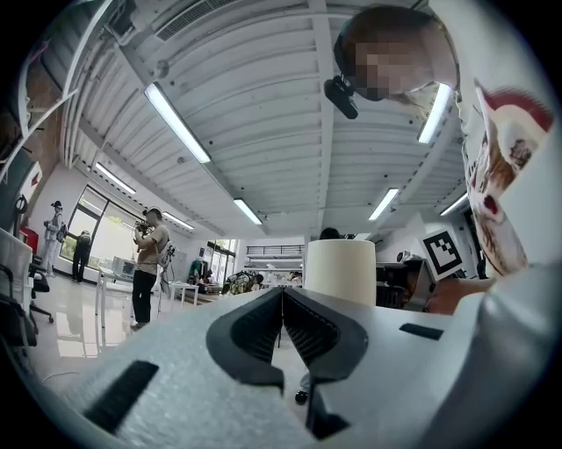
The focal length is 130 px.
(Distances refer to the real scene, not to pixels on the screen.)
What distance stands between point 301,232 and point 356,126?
3.598 m

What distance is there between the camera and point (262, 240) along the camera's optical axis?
5.398 m

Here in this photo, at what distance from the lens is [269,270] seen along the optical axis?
13.144 ft

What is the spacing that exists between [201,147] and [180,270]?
17.018ft

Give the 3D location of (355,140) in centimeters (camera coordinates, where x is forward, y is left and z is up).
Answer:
(166.9, -112.4, 126.0)

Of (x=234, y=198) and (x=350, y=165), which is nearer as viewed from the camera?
(x=350, y=165)

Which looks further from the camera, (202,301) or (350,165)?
(202,301)

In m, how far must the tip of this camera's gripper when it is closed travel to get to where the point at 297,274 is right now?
4.208

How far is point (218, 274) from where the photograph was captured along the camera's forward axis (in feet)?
17.909

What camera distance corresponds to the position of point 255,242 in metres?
5.381

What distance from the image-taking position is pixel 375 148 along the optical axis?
5.672ft

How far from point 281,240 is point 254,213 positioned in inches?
95.40

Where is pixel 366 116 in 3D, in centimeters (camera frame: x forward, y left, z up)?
(129.7, -114.2, 143.9)

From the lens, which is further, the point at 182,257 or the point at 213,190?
the point at 182,257

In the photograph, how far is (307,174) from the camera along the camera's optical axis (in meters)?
2.410

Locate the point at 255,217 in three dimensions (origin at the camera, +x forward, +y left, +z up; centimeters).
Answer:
(323.9, 62.1, 15.9)

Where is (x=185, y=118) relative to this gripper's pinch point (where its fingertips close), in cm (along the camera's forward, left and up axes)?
(121.0, 133.8, 152.0)

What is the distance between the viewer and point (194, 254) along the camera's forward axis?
5250mm

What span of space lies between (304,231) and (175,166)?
161.71 inches

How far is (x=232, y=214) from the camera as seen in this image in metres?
3.902

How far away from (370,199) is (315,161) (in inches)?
76.05

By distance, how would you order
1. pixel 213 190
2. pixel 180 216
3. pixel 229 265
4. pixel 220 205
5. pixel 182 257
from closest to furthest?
1. pixel 213 190
2. pixel 220 205
3. pixel 180 216
4. pixel 182 257
5. pixel 229 265

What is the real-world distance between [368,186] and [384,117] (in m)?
1.541

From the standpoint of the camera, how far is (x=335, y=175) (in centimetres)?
237.6

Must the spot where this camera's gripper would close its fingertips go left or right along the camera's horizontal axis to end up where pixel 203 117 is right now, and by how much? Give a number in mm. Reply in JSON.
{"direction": "left", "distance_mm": 1069}

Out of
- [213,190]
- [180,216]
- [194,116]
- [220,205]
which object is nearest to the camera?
[194,116]

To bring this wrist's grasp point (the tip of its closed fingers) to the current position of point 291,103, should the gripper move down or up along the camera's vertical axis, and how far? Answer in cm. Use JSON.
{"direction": "up", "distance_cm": 151.9}
